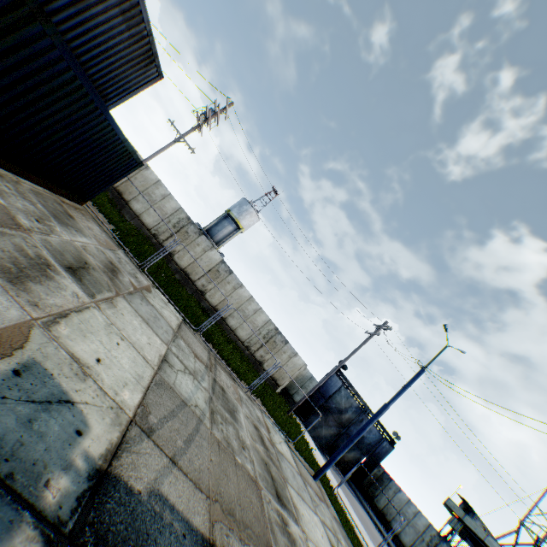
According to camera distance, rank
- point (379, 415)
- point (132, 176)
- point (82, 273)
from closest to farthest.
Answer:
point (82, 273)
point (379, 415)
point (132, 176)

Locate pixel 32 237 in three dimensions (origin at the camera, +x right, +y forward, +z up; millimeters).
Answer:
(-5055, 5746, 763)

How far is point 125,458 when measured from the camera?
3.68m

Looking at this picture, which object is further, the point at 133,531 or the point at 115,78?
the point at 115,78

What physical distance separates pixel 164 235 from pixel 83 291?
14960 mm

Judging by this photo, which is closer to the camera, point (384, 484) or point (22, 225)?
point (22, 225)

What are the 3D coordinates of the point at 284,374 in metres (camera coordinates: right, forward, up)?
(0.88, 22.47, -8.32)

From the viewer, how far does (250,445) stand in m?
8.51

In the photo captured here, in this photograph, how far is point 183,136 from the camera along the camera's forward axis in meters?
16.1

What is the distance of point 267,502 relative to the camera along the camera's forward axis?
663 centimetres

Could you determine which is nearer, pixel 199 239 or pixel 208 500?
pixel 208 500

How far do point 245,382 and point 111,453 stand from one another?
40.2 feet

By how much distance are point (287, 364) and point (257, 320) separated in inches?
176

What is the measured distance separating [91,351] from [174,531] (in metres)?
2.96

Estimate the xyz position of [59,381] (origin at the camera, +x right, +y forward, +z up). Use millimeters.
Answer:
(-2833, 3619, -1431)

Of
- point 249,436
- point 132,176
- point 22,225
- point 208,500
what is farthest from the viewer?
point 132,176

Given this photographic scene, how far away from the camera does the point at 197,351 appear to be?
10812 millimetres

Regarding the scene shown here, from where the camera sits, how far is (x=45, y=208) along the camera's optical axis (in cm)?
753

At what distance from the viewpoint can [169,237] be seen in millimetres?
20203

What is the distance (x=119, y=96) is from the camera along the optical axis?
36.4 ft

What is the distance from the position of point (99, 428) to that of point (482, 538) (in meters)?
39.6

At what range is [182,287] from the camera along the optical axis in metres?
18.5

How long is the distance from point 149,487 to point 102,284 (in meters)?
5.24
